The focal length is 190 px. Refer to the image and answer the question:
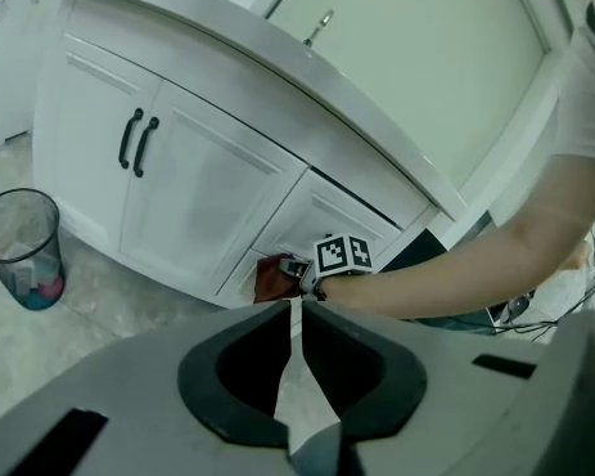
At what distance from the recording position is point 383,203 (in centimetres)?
38.4

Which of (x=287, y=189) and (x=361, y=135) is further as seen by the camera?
(x=287, y=189)

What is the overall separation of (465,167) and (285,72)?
1.446m

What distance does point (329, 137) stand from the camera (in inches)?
11.45

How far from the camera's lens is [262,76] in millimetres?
223

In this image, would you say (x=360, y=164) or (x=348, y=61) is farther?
(x=348, y=61)

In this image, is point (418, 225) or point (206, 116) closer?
point (206, 116)

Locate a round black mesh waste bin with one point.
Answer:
(19,247)

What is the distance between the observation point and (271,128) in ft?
0.902

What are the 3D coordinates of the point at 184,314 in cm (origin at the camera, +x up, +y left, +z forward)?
(-26.9, 37.9, 59.7)

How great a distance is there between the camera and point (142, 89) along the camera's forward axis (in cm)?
20.5

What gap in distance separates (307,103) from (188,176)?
0.244m

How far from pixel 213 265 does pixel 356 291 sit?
0.331 meters

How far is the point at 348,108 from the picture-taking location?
0.770ft

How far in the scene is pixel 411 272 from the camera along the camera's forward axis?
0.906 ft

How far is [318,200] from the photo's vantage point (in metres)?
0.366

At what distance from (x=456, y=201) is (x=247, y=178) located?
1.458ft

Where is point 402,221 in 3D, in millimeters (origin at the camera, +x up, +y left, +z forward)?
(32, -245, 418)
